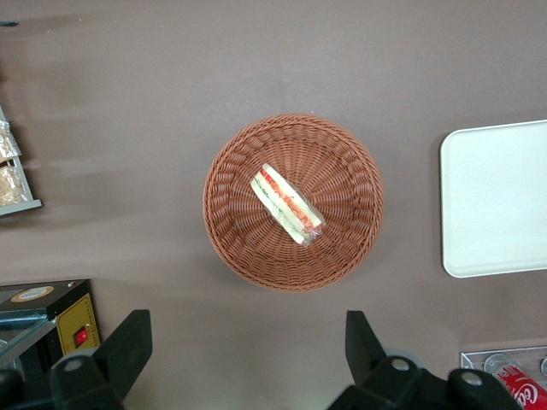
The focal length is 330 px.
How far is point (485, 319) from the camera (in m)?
0.62
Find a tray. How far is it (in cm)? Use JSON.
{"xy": [492, 166], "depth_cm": 57.0}
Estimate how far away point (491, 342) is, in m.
0.63
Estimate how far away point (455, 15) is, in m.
0.53
